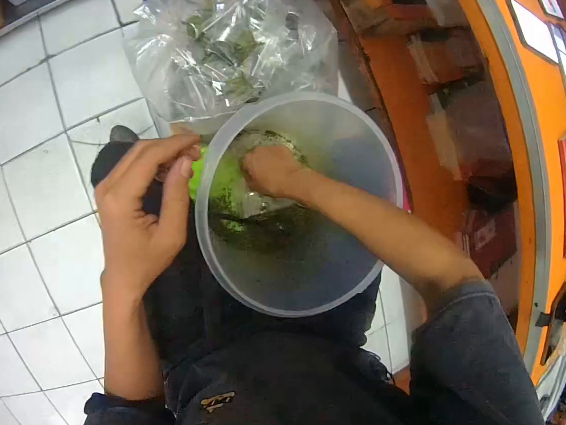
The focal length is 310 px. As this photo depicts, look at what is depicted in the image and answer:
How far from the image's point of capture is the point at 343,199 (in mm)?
386

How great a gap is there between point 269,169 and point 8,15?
3.822 ft

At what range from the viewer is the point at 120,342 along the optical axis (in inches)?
10.13

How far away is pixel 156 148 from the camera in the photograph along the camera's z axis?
0.204 metres

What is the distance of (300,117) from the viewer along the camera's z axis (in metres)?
0.561

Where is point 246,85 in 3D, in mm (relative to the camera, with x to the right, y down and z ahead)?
(-50, -194, 446)

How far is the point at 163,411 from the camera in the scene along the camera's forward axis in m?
0.294

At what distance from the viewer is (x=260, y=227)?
0.556 meters

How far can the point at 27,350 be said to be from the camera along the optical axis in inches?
31.39

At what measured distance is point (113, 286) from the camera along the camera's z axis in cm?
23.4

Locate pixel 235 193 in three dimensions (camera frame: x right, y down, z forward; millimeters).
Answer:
(-83, -34, 544)

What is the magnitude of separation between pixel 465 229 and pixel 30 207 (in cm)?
147.6

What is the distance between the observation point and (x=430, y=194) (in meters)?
0.900

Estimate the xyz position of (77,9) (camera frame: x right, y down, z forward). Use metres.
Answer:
(-0.726, -0.773, 0.785)
